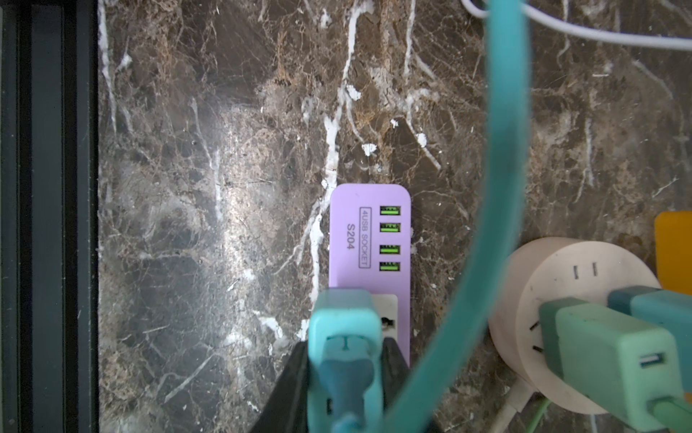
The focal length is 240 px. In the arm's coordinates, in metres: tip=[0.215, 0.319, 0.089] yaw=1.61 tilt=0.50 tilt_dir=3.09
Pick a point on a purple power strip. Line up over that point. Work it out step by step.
Purple power strip: pixel (369, 232)
Spot straight below the gripper: (338, 293)
Offset right in the image ≈ 0.018 m
Offset up in the image ≈ 0.042 m
Image right, in the arm's axes = (cos(yaw), sin(yaw)) = (cos(1.61), sin(1.61)) = (-0.039, 0.999)
Image up, in the arm's axes = (-sin(yaw), cos(yaw)) = (-0.999, -0.039)
Move = offset right * image right + offset up * image up = 0.018 * (-0.039, 0.999) + 0.042 * (-0.999, -0.039) = (-0.043, 0.016) m
Target = tip + move = (0.215, 0.319) + (-0.043, 0.016) = (0.172, 0.335) m
Distance to move = sqrt((-0.043)^2 + 0.016^2) = 0.046 m
Already lined up (within 0.02 m)? 0.046 >= 0.02, so no
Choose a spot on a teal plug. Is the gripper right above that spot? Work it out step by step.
Teal plug: pixel (344, 322)
Spot straight below the gripper: (338, 293)
Offset right in the image ≈ 0.000 m
Offset up in the image ≈ 0.016 m (measured parallel to the ground, though from here the point appears below the landing spot)
Image right, in the arm's axes = (cos(yaw), sin(yaw)) = (cos(1.61), sin(1.61)) = (-0.039, 0.999)
Image up, in the arm's axes = (-sin(yaw), cos(yaw)) = (-0.999, -0.039)
Move = offset right * image right + offset up * image up = 0.000 * (-0.039, 0.999) + 0.016 * (-0.999, -0.039) = (-0.016, -0.001) m
Target = tip + move = (0.215, 0.319) + (-0.016, -0.001) = (0.199, 0.318) m
Distance to move = sqrt((-0.016)^2 + (-0.001)^2) = 0.016 m
Lined up (within 0.02 m)? 0.016 < 0.02, so yes
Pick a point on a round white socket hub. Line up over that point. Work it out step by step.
Round white socket hub: pixel (572, 285)
Spot straight below the gripper: (338, 293)
Offset right in the image ≈ 0.145 m
Offset up in the image ≈ 0.010 m
Image right, in the arm's axes = (cos(yaw), sin(yaw)) = (cos(1.61), sin(1.61)) = (-0.039, 0.999)
Image up, in the arm's axes = (-sin(yaw), cos(yaw)) = (-0.999, -0.039)
Move = offset right * image right + offset up * image up = 0.145 * (-0.039, 0.999) + 0.010 * (-0.999, -0.039) = (-0.016, 0.144) m
Target = tip + move = (0.215, 0.319) + (-0.016, 0.144) = (0.199, 0.463) m
Distance to move = sqrt((-0.016)^2 + 0.144^2) = 0.145 m
Already lined up (within 0.02 m)? 0.145 >= 0.02, so no
